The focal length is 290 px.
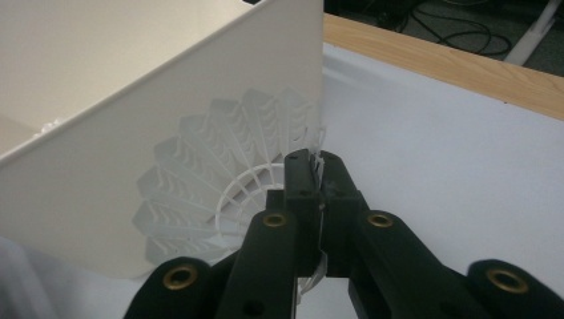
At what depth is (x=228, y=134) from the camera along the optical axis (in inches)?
7.18

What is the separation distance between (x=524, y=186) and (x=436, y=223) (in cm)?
8.0

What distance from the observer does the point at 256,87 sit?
0.190 metres

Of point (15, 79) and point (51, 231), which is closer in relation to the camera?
point (51, 231)

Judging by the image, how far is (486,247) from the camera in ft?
0.670

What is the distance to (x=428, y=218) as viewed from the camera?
8.74 inches

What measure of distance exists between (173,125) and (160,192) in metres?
0.044

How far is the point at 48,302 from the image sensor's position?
0.220 metres

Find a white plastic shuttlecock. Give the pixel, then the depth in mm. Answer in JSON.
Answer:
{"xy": [220, 180], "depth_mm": 185}

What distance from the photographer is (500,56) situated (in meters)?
1.234

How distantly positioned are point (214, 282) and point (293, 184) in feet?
0.121

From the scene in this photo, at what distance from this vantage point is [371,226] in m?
0.069

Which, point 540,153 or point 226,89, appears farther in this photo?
point 540,153

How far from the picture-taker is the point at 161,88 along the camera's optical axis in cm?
13.8

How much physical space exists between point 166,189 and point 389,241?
14.3 centimetres

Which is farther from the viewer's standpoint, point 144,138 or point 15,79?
point 15,79

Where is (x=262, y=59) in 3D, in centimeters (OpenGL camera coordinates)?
(-1.2, 6.3, -18.1)

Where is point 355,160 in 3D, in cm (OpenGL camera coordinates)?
(6.8, -0.1, -26.4)
